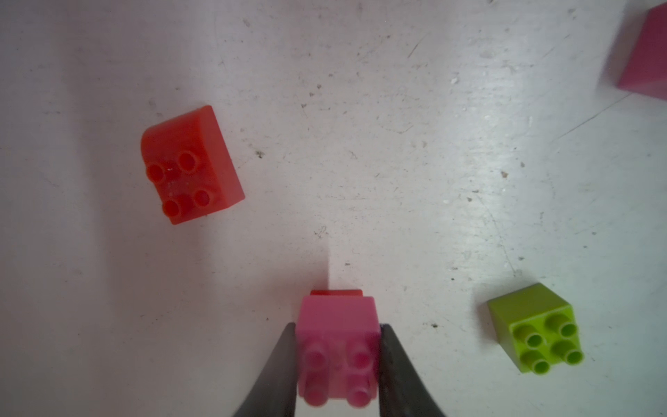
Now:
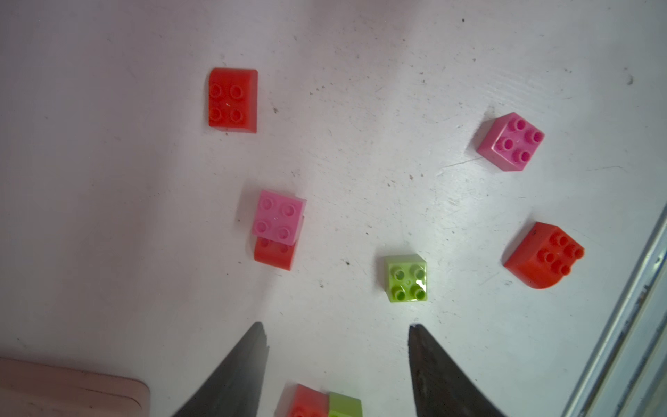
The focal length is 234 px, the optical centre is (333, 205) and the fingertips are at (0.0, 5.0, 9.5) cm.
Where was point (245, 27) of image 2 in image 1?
[164, 41]
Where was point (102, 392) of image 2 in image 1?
out of view
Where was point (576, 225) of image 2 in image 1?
out of view
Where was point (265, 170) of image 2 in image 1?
[277, 244]
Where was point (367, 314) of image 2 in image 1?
[480, 377]
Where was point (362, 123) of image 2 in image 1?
[401, 119]
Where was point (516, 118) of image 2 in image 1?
out of view
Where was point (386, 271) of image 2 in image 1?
[503, 328]
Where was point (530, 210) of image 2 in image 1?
out of view
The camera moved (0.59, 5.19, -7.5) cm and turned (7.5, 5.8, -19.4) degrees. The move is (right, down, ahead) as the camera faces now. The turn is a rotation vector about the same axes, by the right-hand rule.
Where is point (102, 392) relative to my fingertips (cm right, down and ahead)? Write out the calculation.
Match in image 1: out of view, so can't triangulate
Depth by eye ≈ 20.2 cm
Right of the camera ≈ -20.1 cm
Down from the camera ≈ 15.2 cm
Offset = (right, down, depth) - fingertips = (-20.1, 15.2, 20.2) - (0.0, 5.0, 9.5) = (-20.1, 10.2, 10.7) cm
Between the fingers? no
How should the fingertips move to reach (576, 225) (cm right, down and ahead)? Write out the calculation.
Match in image 1: out of view, so can't triangulate
Depth by eye ≈ 20.6 cm
Right of the camera ≈ 21.5 cm
Down from the camera ≈ 1.6 cm
Offset = (right, down, depth) - fingertips = (21.5, 1.6, 20.6) - (0.0, 5.0, 9.5) = (21.5, -3.4, 11.1) cm
Between the fingers? no
